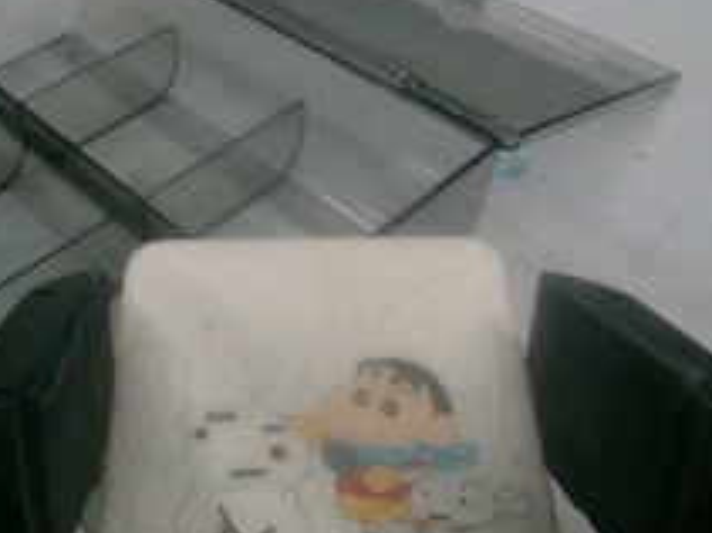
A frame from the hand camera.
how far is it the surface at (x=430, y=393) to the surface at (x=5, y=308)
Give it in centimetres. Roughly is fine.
14 centimetres
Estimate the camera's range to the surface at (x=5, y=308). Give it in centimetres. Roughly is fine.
19 centimetres
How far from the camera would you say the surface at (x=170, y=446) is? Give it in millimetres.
83 millimetres
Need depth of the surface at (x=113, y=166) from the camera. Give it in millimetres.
227 millimetres
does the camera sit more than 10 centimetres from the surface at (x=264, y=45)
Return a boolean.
true
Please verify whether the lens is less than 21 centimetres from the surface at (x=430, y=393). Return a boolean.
true
